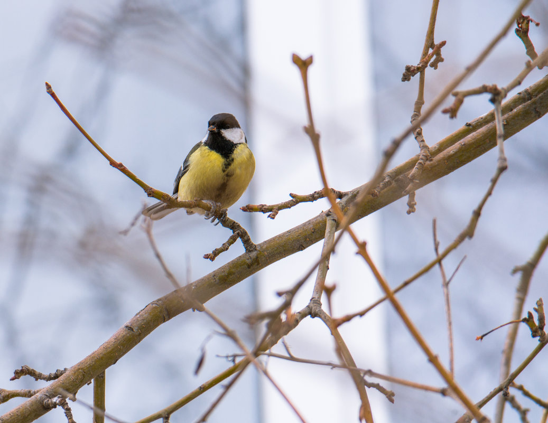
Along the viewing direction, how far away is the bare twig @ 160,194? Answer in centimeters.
63.7 centimeters.
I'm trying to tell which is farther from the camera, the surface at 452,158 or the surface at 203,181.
The surface at 203,181.
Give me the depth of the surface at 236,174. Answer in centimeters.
94.6 centimeters.
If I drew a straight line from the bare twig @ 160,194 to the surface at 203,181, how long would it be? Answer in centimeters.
30.1 centimeters.
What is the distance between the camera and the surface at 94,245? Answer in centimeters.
88.2 centimeters.
